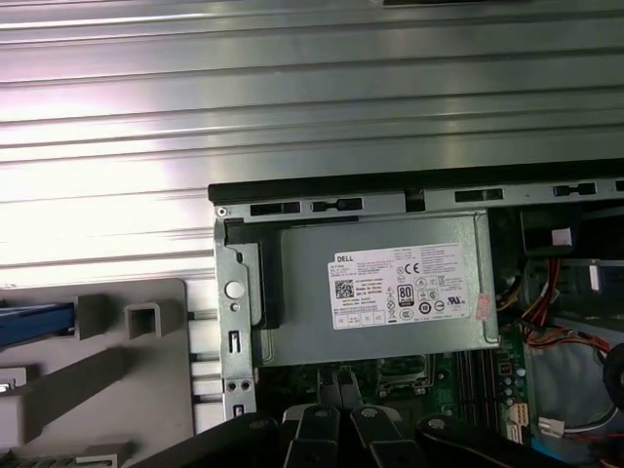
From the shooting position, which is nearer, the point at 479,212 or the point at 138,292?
the point at 479,212

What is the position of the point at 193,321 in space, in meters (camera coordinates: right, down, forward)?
(-0.113, 0.078, 0.367)

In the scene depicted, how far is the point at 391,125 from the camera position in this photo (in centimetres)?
38.1

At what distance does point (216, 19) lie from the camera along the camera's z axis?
1.259ft

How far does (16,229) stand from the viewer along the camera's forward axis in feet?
1.21

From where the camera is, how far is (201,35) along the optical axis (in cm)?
38.3

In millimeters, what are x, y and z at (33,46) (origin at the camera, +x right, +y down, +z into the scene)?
(-277, -192, 380)

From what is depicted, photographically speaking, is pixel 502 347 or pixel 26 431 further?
pixel 502 347

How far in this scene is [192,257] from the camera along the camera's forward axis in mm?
371

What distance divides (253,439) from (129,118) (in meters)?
0.36

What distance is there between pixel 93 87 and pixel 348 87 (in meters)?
0.25

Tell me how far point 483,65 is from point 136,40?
1.146ft

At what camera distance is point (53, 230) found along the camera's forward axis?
0.37 meters

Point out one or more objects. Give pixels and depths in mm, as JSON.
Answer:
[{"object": "grey fixture", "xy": [128, 390], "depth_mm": 358}, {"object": "disk", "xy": [34, 324], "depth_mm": 280}]

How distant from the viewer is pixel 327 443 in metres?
0.09

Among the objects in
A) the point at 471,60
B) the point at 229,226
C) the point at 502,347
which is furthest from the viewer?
the point at 471,60

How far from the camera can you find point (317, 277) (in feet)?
0.71

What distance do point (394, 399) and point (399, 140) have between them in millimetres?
246
